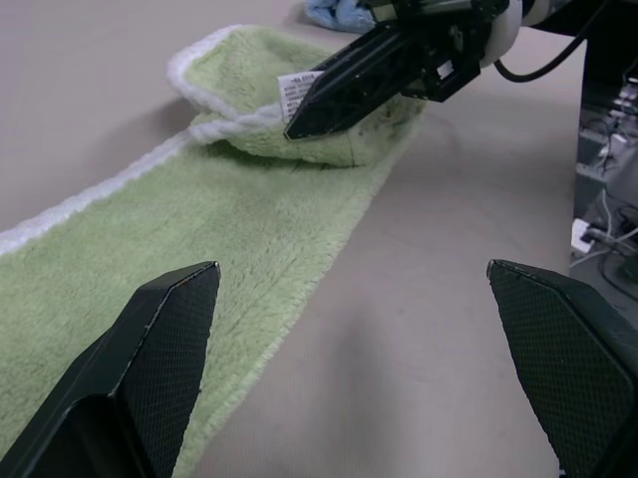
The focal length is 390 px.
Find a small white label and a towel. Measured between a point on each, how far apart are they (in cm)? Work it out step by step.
Small white label: at (295, 85), depth ≈ 18.2 cm
Towel: at (275, 218), depth ≈ 18.5 cm
Difference in the image plane ≈ 6.3 cm
Depth difference = 18.5 - 18.2 = 0.3 cm
Total distance = sqrt(difference in the image plane^2 + depth difference^2) = sqrt(6.3^2 + 0.3^2) = 6.3 cm
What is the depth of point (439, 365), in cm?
14.4
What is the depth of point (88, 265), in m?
0.154
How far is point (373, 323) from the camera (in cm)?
15.4
